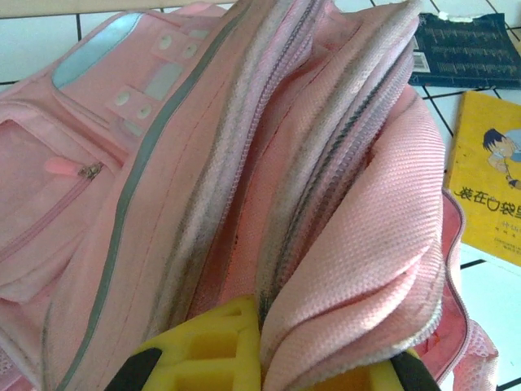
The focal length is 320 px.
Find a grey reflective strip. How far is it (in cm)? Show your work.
Position in the image: (102, 44)
Endpoints: (54, 83), (138, 13)
Apparent span = √((138 - 54)² + (83 - 13)²) = 109 px
Real span ≈ 11.5 cm
Depth = focal length × real span / apparent span = 320 × 11.5 / 109 = 33.8 cm
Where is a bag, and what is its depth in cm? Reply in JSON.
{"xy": [259, 158], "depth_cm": 9.3}
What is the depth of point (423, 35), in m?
0.434
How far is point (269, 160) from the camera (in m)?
0.090
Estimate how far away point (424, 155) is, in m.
0.075
